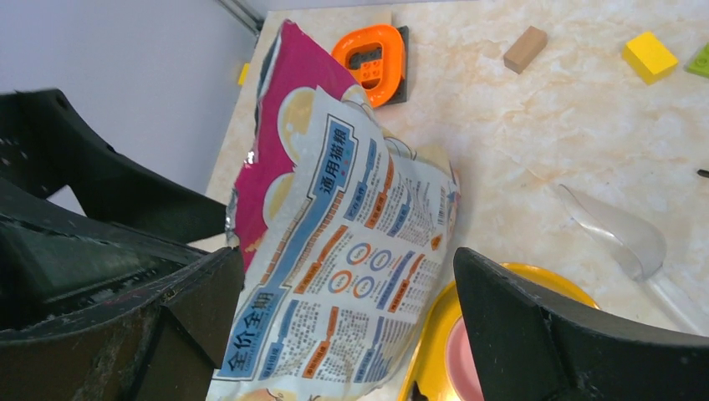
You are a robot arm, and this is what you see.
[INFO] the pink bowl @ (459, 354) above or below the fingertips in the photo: below
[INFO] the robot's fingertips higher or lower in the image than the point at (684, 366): higher
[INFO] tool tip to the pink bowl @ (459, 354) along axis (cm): 5.2
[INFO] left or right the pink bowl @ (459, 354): right
